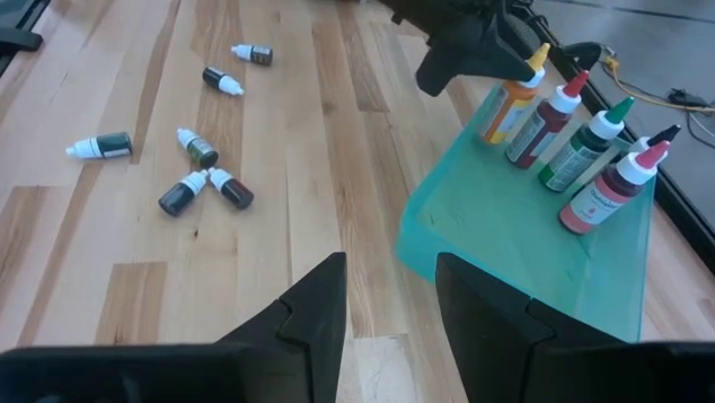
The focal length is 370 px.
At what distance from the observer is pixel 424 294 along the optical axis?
313 mm

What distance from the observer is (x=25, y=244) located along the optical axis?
0.27m

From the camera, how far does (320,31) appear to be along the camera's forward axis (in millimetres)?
526

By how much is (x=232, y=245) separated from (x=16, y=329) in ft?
0.48

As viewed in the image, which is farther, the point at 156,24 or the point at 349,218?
the point at 156,24

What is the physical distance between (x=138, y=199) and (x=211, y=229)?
6.9 cm

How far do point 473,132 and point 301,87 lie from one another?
21.2cm

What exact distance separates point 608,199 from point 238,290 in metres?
0.34

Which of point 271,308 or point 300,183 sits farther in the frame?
point 300,183

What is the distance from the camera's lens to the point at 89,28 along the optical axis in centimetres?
43.0

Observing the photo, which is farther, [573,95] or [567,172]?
[567,172]

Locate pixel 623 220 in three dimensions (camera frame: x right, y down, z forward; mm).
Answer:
(268, 19, 366)

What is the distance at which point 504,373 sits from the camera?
2.65 inches

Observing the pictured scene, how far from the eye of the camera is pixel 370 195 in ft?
1.20

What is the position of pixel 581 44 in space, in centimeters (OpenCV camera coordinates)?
(36.5, -25.6, 59.2)

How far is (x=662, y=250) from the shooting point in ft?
1.31

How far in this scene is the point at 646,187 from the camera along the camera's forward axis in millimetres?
356

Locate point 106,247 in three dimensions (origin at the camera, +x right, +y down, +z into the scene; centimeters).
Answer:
(-19.5, 3.6, 28.2)

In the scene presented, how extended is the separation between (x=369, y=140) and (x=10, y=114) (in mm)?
343

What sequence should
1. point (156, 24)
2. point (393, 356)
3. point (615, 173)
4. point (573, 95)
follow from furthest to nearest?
point (156, 24) → point (573, 95) → point (615, 173) → point (393, 356)

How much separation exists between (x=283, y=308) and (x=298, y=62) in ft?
1.48

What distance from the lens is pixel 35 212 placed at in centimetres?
28.7

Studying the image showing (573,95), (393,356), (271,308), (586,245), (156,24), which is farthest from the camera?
(156,24)
